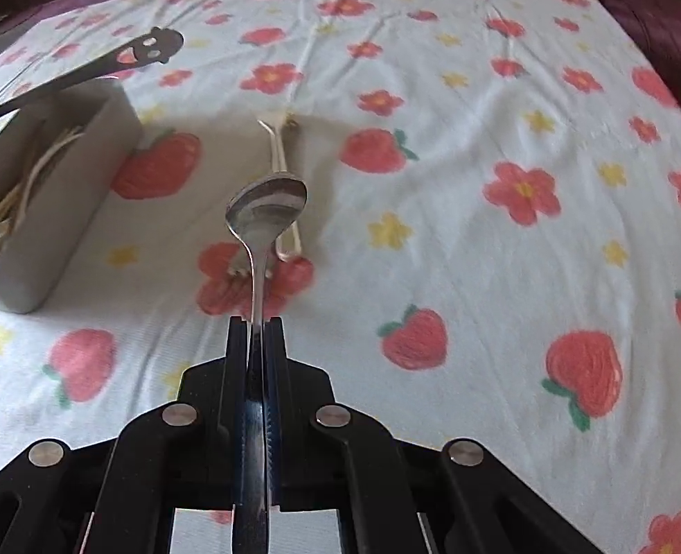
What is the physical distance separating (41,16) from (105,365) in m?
1.545

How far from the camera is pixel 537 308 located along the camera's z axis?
8.56 inches

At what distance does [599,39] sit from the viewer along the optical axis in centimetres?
38.3

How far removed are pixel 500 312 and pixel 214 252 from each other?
0.557 ft

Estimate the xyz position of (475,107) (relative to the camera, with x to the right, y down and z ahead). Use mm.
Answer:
(114, -131, 314)

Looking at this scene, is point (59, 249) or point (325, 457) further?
point (59, 249)

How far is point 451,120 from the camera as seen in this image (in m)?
0.305

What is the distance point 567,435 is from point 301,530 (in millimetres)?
131

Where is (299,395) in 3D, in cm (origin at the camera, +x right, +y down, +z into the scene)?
(-0.8, 2.5, 8.7)

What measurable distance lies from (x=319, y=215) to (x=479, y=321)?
11.5 centimetres

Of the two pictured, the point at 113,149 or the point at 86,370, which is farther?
the point at 113,149

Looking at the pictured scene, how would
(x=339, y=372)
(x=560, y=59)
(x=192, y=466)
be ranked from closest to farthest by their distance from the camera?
(x=192, y=466) < (x=339, y=372) < (x=560, y=59)

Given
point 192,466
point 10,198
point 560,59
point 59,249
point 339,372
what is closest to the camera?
point 192,466

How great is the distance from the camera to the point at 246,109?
1.090 feet

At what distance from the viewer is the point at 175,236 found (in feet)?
0.855

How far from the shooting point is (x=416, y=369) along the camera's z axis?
205mm

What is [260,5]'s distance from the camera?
18.60 inches

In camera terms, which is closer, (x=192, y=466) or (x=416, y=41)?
(x=192, y=466)

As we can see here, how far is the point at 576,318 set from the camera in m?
0.212

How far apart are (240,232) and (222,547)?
14.1cm

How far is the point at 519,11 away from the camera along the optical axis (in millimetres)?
423

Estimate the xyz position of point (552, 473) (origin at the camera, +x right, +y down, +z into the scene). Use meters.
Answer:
(0.104, 0.094, 0.170)

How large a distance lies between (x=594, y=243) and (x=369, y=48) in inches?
11.02
